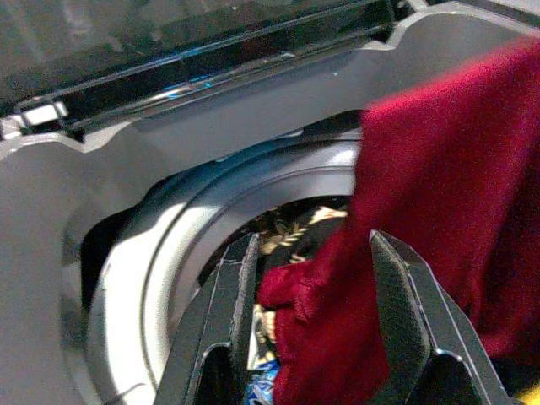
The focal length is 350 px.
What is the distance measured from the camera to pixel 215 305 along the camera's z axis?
77 millimetres

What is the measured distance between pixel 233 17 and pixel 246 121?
0.294ft

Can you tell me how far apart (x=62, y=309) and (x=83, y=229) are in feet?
0.24

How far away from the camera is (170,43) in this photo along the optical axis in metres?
0.29

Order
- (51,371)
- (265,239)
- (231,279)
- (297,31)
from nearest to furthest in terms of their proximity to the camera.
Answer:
(231,279) → (51,371) → (297,31) → (265,239)

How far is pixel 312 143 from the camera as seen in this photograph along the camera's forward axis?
0.42 m

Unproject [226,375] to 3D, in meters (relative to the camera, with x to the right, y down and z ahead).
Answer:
(-0.009, 0.036, 0.071)

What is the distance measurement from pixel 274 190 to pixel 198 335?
37.8 cm

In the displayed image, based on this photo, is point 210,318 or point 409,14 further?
point 409,14

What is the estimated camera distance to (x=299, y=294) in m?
0.41

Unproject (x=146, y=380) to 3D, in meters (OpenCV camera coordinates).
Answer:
(-0.099, 0.141, 0.268)

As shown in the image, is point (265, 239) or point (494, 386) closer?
point (494, 386)

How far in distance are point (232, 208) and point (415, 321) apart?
0.36 meters

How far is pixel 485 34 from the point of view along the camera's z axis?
11.53 inches

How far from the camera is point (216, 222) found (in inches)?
16.47

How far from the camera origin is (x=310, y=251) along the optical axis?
48.4 cm

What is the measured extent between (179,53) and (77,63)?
0.08 metres

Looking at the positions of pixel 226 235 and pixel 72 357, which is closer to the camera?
pixel 72 357

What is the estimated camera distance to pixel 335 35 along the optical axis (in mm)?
318

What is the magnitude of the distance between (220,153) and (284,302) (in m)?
0.22

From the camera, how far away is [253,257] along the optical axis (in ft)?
0.31

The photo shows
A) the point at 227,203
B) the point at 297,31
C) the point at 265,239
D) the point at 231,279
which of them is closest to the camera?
the point at 231,279

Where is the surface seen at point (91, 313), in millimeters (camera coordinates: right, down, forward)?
(-151, 94, 287)
